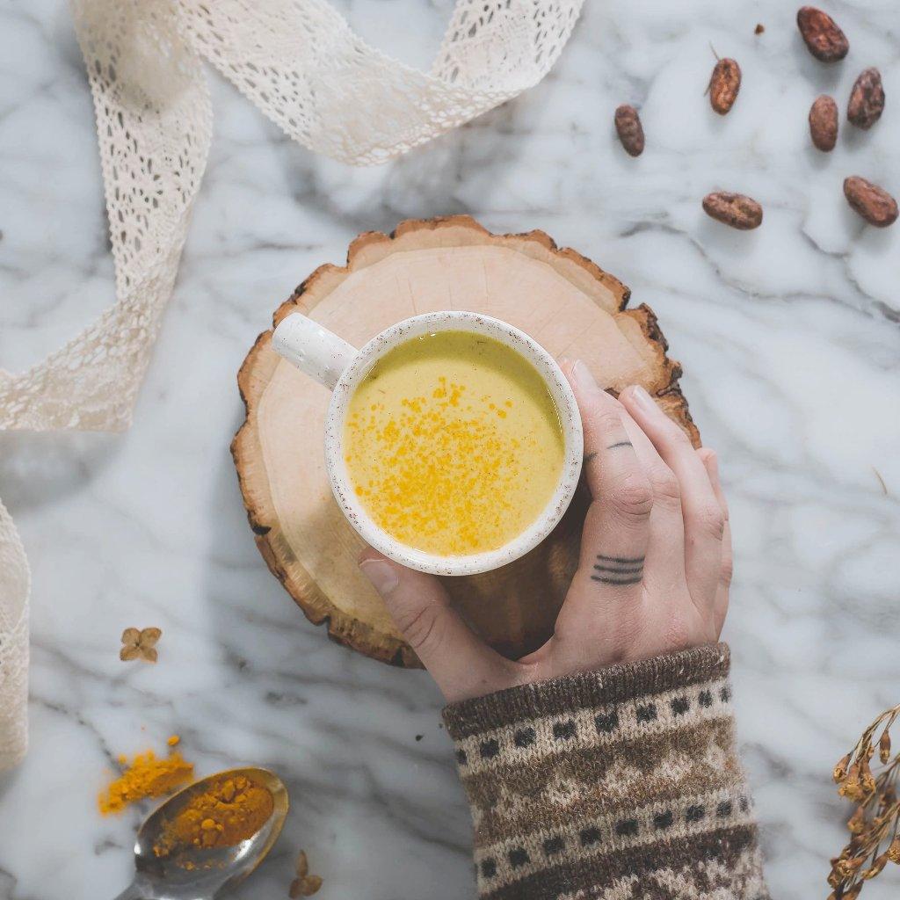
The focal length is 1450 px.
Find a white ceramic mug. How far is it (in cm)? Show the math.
Location: (359, 366)
Edge pixels: (283, 322), (561, 517)
Size in pixels = sqrt((561 - 283)^2 + (517 - 322)^2) = 340 px
True size ≈ 10.8 cm
Distance = focal length * true size / size in pixels = 1450 * 10.8 / 340 = 46.1 cm
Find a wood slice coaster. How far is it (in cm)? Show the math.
Location: (375, 306)
Edge pixels: (296, 601), (555, 245)
Size in pixels = sqrt((555 - 296)^2 + (601 - 245)^2) = 440 px
True size ≈ 15.4 cm
Distance = focal length * true size / size in pixels = 1450 * 15.4 / 440 = 50.8 cm
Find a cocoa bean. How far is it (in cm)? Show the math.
Location: (866, 100)
Edge pixels: (861, 127), (872, 68)
Size in pixels = sqrt((872 - 861)^2 + (127 - 68)^2) = 60 px
True size ≈ 2.3 cm
Distance = focal length * true size / size in pixels = 1450 * 2.3 / 60 = 55.6 cm
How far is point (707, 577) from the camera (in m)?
0.509
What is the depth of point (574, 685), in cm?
47.6
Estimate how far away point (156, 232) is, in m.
0.556
